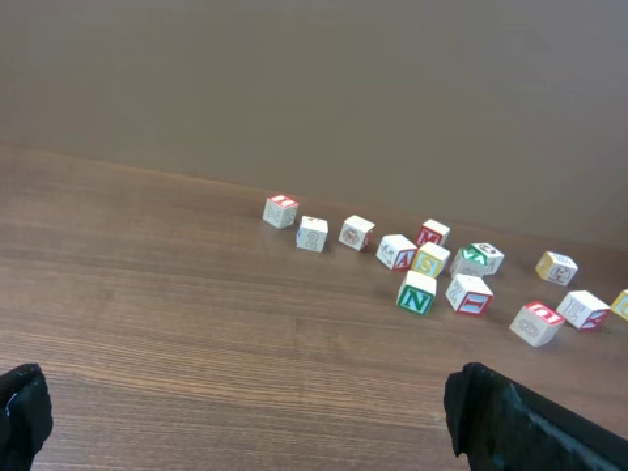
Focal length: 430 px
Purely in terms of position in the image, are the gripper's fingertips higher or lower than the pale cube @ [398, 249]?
lower
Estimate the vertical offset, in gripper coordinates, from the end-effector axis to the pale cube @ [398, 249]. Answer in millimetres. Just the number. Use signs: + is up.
-158
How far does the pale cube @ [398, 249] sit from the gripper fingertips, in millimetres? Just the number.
432
